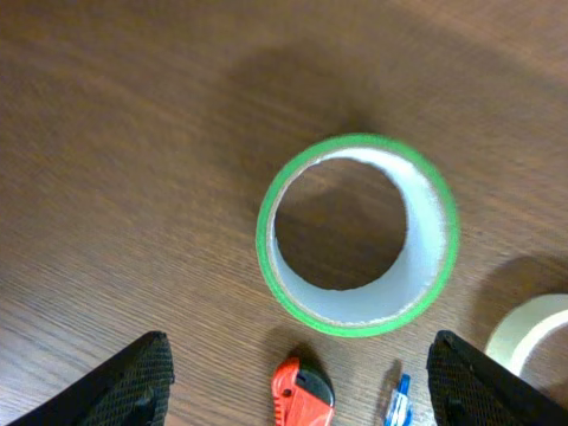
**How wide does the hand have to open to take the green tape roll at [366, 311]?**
0.088m

